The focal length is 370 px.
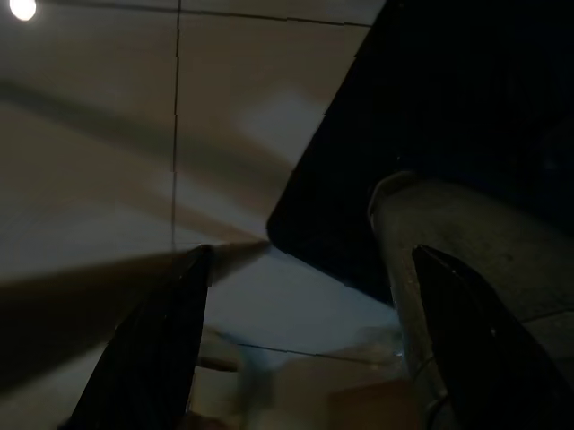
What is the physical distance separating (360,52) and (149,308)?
0.60m

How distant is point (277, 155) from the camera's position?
0.65m

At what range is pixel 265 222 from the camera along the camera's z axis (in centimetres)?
67.1

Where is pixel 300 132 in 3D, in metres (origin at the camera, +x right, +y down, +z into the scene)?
(0.018, -0.141, 0.637)

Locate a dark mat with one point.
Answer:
[465, 107]

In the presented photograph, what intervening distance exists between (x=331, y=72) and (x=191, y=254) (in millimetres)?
575

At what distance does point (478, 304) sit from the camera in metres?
0.08

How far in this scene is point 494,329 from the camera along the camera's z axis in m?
0.08

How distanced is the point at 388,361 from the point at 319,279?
0.619 feet

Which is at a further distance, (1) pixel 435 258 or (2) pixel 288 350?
(2) pixel 288 350

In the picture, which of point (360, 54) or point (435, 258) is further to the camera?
point (360, 54)

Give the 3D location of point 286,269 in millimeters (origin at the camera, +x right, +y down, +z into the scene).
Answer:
(-8, 102, 693)

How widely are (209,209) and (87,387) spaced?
629 millimetres

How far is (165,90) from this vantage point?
0.64 m

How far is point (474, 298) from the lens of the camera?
84mm

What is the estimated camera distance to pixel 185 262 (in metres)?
0.10

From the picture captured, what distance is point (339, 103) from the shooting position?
61.9 centimetres
